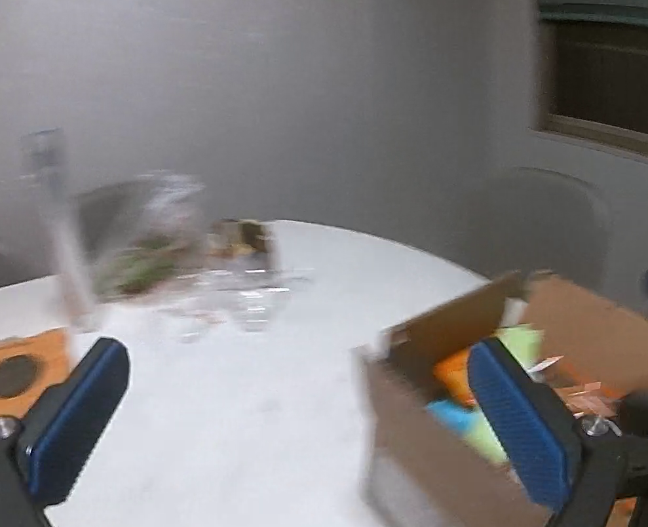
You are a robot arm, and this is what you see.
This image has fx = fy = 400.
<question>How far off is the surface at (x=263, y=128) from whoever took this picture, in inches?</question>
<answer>48.6 inches.</answer>
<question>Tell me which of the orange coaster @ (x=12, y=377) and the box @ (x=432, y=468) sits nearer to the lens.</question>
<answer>The box.</answer>
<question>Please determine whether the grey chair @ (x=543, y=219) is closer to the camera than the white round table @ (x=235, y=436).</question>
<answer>No.</answer>
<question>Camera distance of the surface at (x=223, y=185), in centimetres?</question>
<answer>123.2 centimetres.</answer>
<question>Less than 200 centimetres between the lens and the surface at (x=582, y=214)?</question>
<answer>Yes.</answer>
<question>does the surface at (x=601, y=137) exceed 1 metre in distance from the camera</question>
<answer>Yes.</answer>
